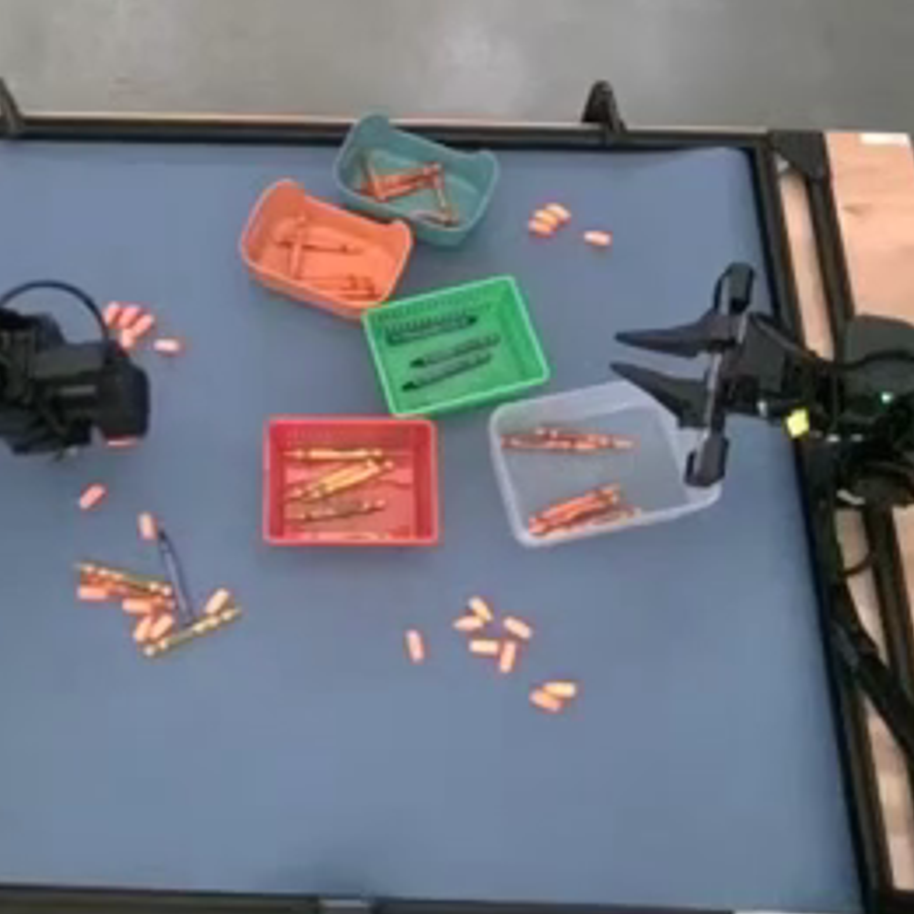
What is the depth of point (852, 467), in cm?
93.7
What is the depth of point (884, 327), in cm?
81.1
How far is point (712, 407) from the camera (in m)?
0.893
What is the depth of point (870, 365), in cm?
79.9
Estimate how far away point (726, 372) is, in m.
0.894
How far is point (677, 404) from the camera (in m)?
0.919
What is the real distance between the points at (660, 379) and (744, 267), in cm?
11.5
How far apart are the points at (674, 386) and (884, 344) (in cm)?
15.8
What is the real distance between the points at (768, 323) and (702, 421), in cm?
9.9
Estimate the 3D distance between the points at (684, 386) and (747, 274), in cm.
10.7
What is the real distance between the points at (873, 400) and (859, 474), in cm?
13.3
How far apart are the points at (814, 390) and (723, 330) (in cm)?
8.2
